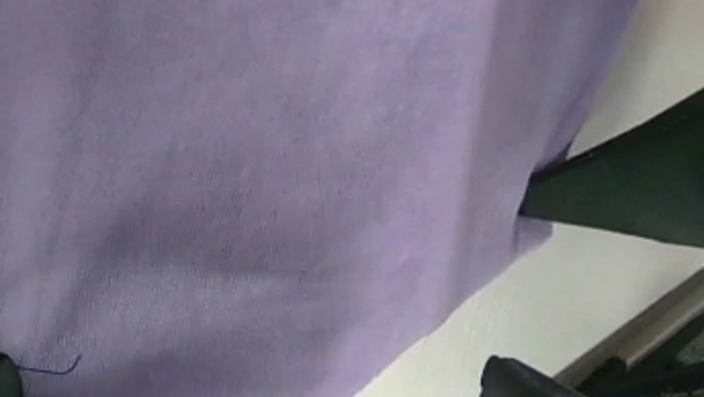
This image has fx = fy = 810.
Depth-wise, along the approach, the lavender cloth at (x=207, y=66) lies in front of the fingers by 3.6 centimeters.
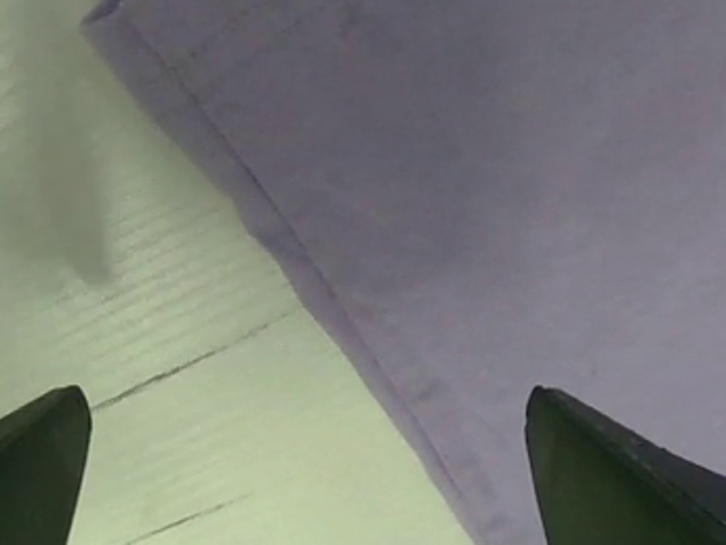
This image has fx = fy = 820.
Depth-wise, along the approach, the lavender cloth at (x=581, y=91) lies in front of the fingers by 4.9 centimeters.
